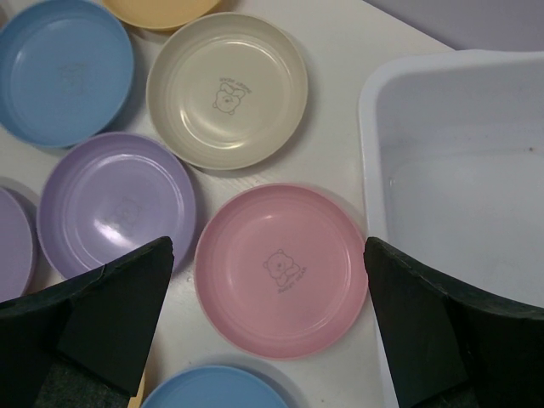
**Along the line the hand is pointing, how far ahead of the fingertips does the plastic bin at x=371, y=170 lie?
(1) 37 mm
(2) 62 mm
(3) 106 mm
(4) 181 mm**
(3)

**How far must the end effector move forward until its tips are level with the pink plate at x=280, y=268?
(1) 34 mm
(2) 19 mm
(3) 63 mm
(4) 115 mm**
(4)

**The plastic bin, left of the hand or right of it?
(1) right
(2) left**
(1)

